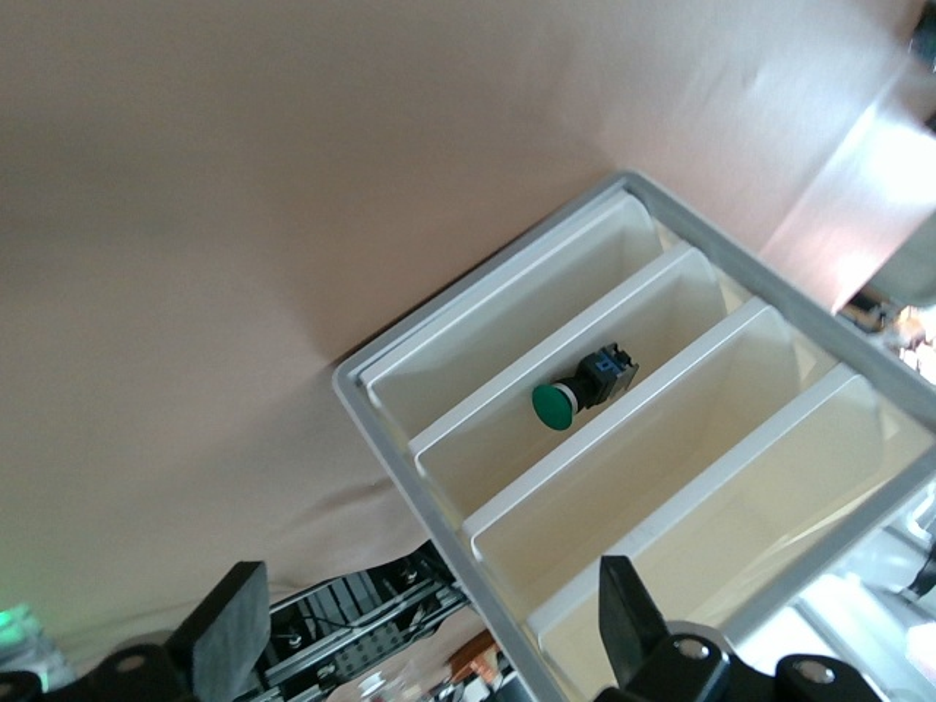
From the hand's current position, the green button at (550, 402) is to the right.
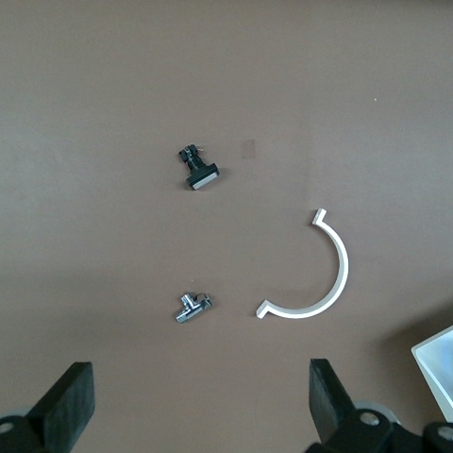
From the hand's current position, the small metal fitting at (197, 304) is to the left.
